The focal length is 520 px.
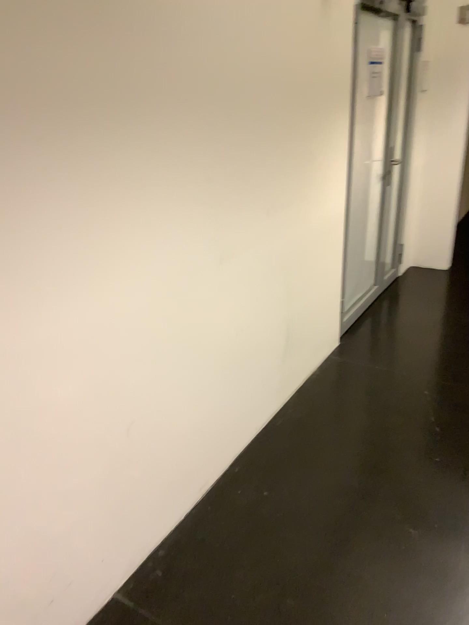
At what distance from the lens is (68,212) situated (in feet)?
4.38

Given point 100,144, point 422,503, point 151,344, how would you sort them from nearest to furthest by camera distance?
1. point 100,144
2. point 151,344
3. point 422,503

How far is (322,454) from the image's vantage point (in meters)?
2.41

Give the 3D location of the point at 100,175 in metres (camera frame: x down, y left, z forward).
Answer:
(-0.35, 0.36, 1.41)

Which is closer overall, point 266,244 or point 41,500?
point 41,500

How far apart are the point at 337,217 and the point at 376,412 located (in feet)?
3.84

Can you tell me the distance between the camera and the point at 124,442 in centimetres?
169

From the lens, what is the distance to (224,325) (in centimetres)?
215

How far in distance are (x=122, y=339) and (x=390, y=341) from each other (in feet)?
7.54

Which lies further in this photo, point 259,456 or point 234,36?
point 259,456

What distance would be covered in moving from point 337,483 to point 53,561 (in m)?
1.20

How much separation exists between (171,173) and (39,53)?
567 millimetres

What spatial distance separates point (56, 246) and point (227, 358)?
106 cm

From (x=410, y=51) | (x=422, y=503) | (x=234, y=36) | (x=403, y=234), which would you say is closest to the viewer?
(x=234, y=36)

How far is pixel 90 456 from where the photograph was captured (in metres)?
1.55

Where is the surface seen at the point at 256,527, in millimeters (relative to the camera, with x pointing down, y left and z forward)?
(858, -89, 2012)

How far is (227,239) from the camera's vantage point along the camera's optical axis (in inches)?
80.9

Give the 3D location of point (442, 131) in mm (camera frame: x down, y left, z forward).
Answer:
(-1437, -1725, 4301)

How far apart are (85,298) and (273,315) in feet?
4.17

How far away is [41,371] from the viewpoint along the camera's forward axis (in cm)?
134

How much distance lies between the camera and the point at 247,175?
2102 millimetres

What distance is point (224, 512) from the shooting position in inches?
82.2

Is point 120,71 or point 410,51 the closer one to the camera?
point 120,71
